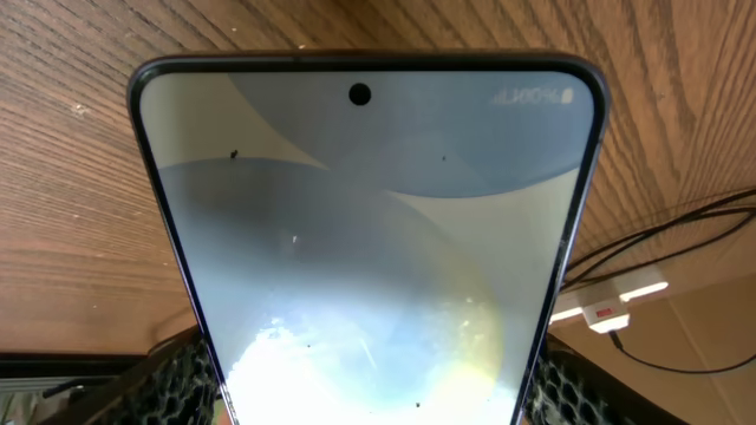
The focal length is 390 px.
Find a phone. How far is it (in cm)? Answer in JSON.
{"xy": [371, 177], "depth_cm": 6.6}
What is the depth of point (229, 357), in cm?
8.8
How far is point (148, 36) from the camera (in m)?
0.10
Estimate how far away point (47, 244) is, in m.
0.18
